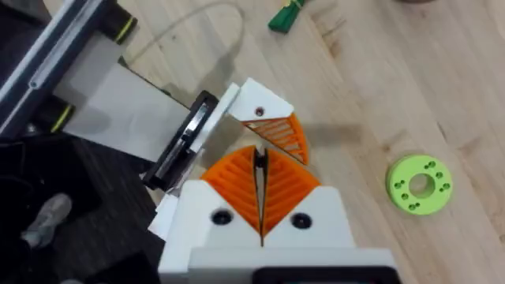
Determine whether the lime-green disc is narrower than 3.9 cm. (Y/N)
N
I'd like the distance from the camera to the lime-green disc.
42.5 cm
